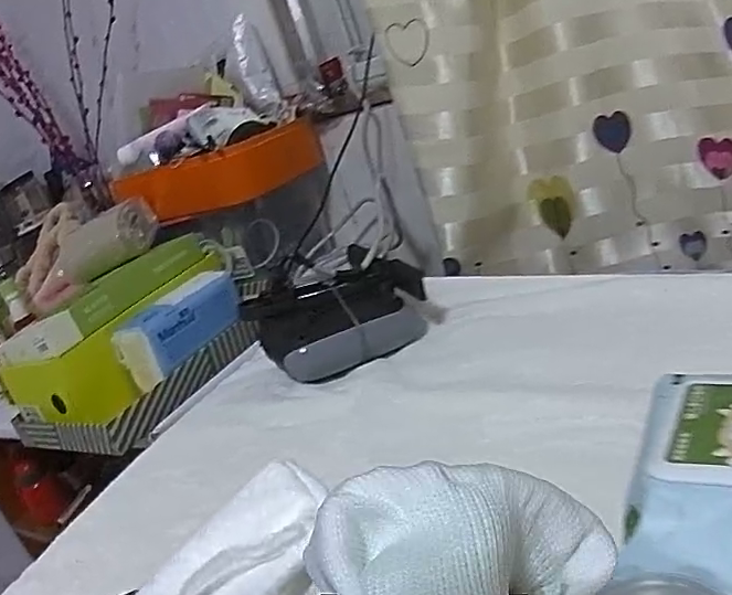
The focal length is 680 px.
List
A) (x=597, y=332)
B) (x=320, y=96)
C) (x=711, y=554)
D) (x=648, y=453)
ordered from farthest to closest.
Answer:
1. (x=320, y=96)
2. (x=597, y=332)
3. (x=648, y=453)
4. (x=711, y=554)

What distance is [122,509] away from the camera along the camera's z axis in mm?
503

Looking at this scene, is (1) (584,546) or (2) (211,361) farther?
(2) (211,361)

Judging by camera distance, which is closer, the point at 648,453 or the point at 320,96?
the point at 648,453

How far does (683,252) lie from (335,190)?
0.51 meters

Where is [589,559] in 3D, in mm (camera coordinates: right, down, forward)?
(42, 48, 115)

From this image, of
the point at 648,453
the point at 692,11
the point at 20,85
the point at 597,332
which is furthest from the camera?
the point at 20,85

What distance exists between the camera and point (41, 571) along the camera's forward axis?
1.491 ft

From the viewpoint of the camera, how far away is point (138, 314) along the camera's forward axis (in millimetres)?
710

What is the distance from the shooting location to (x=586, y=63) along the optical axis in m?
0.69

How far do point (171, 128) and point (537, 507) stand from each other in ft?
2.97

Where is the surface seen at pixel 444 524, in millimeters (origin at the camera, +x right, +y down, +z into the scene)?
(12, 36, 103)

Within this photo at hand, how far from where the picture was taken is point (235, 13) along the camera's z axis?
3.171 feet

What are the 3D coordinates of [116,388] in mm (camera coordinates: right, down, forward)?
(-270, 88, 698)

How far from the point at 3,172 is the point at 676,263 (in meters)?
1.16

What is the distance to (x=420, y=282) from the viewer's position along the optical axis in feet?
1.94

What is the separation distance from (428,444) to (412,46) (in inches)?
17.56

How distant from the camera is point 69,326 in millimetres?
666

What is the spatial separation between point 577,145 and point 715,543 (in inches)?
22.47

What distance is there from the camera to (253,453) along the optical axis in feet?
1.71

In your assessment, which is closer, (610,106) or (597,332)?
(597,332)

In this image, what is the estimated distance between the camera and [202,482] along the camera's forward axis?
0.50 metres

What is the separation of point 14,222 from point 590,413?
3.739ft
